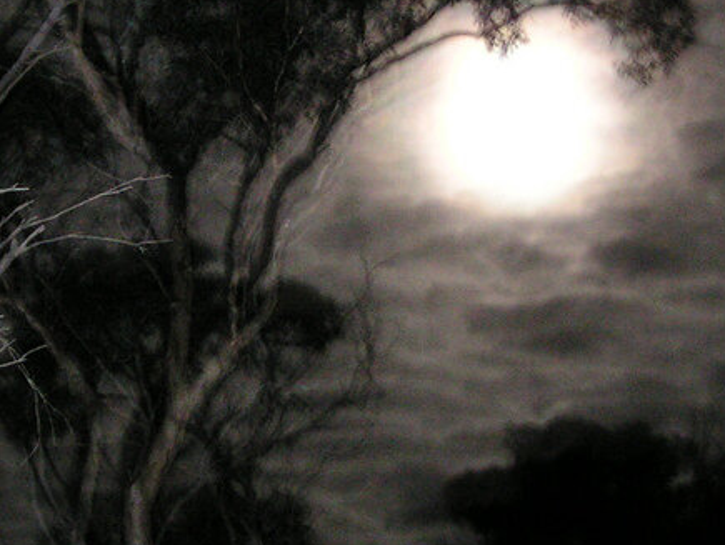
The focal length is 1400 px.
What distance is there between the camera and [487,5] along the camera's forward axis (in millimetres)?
10950

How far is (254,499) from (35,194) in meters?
5.25

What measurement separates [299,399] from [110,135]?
405 cm

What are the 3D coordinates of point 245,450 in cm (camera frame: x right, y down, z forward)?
(-125, 190, 1498)

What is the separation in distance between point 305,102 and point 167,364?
2450 mm

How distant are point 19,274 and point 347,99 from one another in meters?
3.49

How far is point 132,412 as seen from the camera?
42.4ft

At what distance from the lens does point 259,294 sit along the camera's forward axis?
11729 mm

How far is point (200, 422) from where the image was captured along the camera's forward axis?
14131mm

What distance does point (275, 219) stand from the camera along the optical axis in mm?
11804

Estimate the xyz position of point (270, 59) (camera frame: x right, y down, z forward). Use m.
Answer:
(-0.76, -1.75, 11.49)

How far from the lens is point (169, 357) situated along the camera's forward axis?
11546 mm

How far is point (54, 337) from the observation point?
1239cm

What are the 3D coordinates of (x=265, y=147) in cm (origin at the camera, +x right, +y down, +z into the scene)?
(-82, -106, 1182)

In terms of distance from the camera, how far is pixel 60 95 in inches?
482

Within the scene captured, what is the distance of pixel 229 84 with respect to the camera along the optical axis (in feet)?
38.3

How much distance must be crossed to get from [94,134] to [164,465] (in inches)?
119
